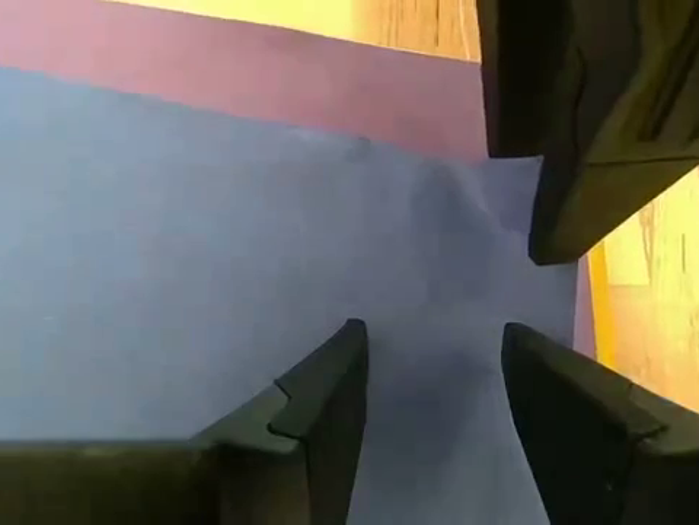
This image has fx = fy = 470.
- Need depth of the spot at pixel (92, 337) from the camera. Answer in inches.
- ~4.4 in
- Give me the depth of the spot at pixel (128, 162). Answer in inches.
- ~4.8 in
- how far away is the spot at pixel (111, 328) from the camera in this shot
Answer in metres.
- ~0.111 m
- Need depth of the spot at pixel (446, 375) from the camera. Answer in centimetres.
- ~11.2 cm
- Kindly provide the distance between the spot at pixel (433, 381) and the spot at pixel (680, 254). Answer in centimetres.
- ~7.3 cm
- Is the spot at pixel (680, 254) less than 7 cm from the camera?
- no
